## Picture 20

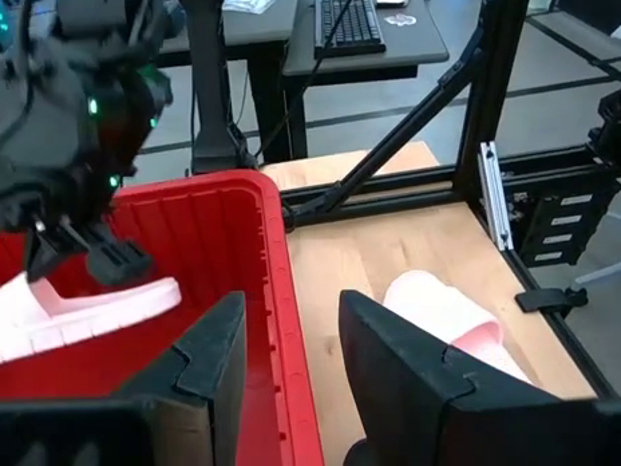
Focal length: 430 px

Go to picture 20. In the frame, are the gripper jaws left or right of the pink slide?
right
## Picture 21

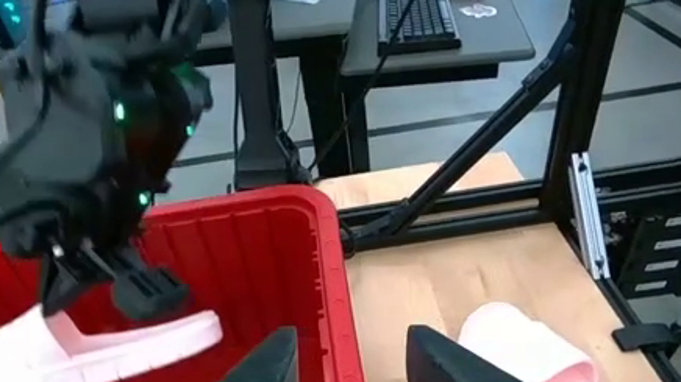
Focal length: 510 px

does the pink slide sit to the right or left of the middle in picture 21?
left
